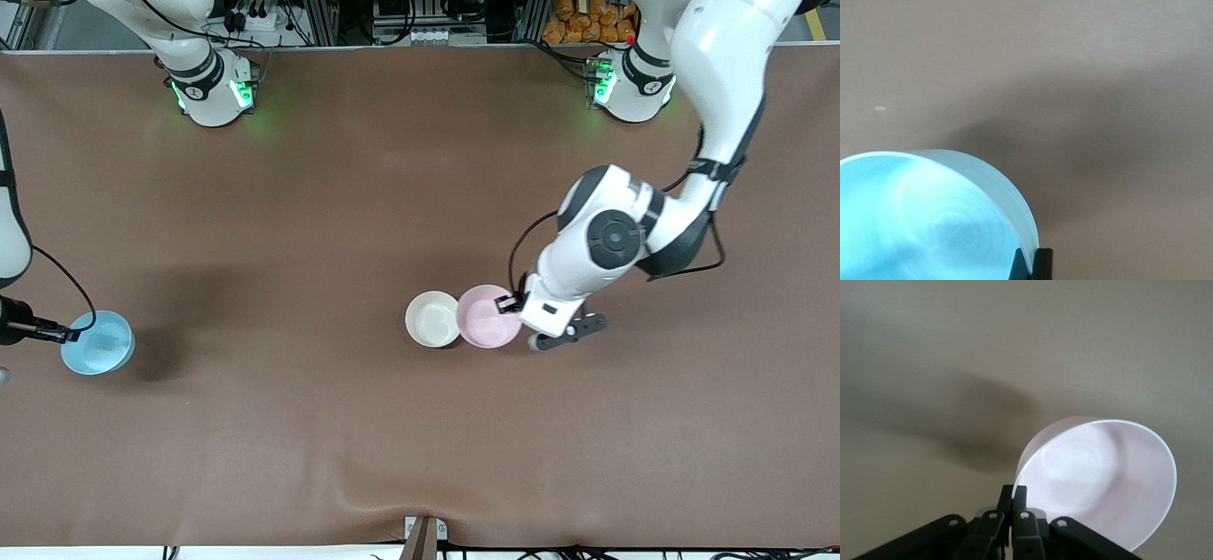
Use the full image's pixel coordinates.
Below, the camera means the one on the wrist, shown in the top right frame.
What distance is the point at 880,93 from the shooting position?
1.077 ft

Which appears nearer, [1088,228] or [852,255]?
[852,255]

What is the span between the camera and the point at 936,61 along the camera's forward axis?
0.313 meters

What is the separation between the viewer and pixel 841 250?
0.193 metres

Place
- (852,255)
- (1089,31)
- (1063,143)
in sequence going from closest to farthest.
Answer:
(852,255) < (1089,31) < (1063,143)

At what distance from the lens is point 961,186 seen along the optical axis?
20.0 cm

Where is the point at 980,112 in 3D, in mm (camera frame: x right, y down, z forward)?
(-41, -25, 315)

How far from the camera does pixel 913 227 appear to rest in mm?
214

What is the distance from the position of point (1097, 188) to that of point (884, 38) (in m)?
0.237

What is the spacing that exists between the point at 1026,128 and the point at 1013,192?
137 mm

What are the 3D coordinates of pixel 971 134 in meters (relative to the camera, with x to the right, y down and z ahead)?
(-0.050, -0.005, 0.321)

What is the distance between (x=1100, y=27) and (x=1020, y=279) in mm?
219

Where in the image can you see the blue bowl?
[888,239]

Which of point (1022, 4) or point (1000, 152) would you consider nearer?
point (1022, 4)

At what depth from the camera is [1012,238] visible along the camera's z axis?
19.7cm

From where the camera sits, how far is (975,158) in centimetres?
18.0

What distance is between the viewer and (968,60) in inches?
12.09

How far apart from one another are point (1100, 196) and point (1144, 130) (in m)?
0.073
